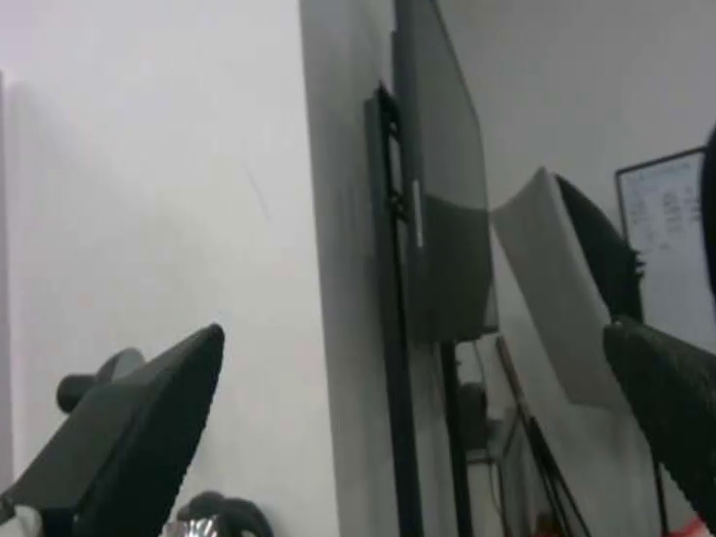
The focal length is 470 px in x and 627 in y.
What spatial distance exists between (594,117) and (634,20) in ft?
1.434

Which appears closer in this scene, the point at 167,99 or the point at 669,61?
the point at 167,99

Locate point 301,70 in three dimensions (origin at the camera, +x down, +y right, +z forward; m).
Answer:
(-0.285, -0.108, 0.920)

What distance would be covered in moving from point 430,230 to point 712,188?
633mm

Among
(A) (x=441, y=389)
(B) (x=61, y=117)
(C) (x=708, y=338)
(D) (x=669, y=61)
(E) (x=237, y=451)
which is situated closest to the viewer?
(E) (x=237, y=451)

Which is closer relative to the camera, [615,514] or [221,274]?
[221,274]

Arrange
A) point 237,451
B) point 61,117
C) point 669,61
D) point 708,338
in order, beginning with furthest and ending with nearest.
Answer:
point 669,61
point 708,338
point 61,117
point 237,451

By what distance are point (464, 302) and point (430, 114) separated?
34.4 cm

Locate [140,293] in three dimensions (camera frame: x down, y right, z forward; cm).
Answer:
(4.2, -46.6, 102.6)

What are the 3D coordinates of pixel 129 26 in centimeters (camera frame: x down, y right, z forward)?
(-40.8, -51.4, 108.8)

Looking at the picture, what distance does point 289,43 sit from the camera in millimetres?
936

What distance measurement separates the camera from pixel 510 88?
110.50 inches

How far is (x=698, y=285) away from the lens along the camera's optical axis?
2.155 metres

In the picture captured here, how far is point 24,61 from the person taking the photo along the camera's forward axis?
1205 mm

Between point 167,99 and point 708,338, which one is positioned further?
point 708,338

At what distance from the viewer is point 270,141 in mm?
934

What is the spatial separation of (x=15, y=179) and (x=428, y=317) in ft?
3.513

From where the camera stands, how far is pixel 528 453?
278.6cm

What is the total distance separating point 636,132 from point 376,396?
2226 millimetres

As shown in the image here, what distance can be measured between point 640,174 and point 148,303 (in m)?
2.269

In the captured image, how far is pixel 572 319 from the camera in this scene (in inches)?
64.12

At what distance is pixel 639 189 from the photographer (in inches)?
89.74

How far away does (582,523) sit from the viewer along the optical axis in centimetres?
242.3
